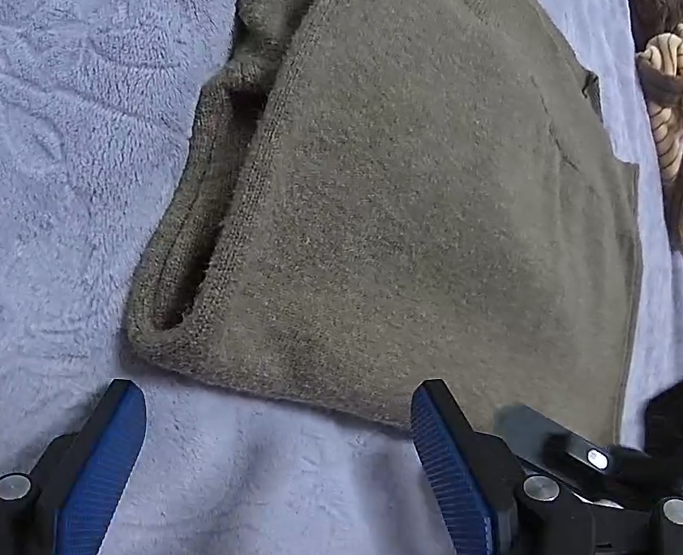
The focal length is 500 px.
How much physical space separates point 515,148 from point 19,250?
240mm

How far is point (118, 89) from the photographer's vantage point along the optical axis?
0.112 m

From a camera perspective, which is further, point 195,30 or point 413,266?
point 413,266

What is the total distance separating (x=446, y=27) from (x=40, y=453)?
22.5 cm

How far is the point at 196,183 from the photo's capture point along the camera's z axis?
0.127 meters

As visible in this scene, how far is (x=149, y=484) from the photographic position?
120 millimetres

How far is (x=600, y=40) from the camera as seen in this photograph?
42.5 cm

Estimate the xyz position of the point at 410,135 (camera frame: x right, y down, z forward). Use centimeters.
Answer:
(2.8, -5.4, 18.7)

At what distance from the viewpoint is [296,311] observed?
15.5 cm

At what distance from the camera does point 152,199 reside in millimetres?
120

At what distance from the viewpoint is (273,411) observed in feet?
0.498

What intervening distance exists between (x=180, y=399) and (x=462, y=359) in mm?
137

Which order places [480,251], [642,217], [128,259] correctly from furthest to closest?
[642,217]
[480,251]
[128,259]

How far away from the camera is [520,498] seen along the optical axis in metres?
0.076

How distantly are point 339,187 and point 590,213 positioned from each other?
266 mm

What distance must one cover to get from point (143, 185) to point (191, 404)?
6.0 centimetres

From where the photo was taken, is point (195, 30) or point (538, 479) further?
point (195, 30)

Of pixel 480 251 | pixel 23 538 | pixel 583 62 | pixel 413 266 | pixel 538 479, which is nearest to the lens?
pixel 23 538

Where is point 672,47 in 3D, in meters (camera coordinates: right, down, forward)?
(0.477, -0.307, 0.535)

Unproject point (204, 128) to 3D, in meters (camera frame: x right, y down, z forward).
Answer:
(-0.037, -0.041, 0.129)

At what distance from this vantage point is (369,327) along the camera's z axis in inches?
7.10

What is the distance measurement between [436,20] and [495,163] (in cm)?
7.6

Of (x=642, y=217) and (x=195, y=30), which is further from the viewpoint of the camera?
(x=642, y=217)
